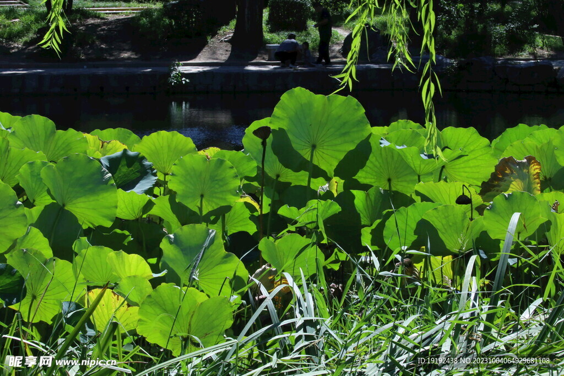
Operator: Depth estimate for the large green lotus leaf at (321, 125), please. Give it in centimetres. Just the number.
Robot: 469.0
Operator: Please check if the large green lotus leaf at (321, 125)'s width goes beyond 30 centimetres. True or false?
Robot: true
